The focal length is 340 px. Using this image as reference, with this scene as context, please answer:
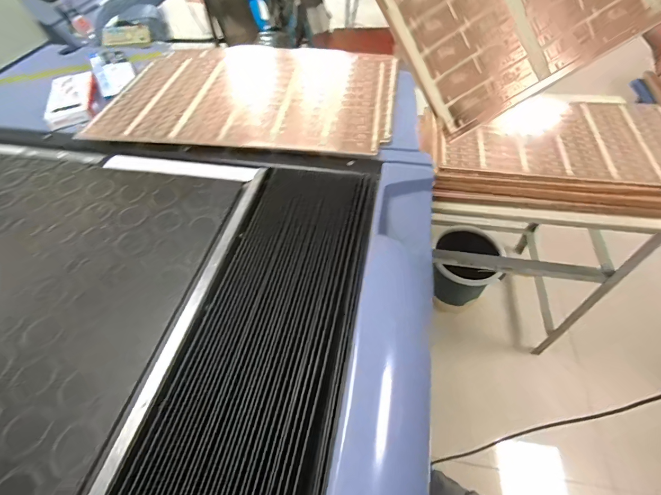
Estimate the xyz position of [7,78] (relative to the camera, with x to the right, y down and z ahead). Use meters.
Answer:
(-0.677, -0.356, 0.716)

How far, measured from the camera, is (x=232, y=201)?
19.73 inches

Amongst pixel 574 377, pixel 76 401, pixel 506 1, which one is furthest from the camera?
pixel 574 377

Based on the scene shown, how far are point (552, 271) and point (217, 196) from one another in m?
0.86

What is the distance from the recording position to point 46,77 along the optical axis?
75.6 centimetres

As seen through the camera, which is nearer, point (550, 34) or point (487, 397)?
point (550, 34)

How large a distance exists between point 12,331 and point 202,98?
46.8 centimetres

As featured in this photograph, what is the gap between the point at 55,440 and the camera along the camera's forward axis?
0.31 meters

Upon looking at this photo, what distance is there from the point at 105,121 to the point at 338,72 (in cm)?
43.7

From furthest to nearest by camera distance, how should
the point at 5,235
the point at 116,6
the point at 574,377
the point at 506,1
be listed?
the point at 116,6
the point at 574,377
the point at 5,235
the point at 506,1

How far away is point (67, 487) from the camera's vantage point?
287 mm

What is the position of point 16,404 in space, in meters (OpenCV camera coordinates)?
(-0.302, 0.151, 0.328)

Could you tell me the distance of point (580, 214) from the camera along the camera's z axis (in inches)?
28.96

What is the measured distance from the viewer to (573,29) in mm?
276

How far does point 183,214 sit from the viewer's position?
1.593ft

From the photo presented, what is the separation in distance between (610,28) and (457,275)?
966 mm

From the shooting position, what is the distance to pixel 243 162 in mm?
534

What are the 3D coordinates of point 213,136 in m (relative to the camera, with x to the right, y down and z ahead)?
(-0.190, -0.180, 0.554)

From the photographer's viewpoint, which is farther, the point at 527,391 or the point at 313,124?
the point at 527,391

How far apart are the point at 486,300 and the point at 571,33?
1.17 metres

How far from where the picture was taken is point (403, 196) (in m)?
0.49

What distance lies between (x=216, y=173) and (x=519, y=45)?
16.26 inches
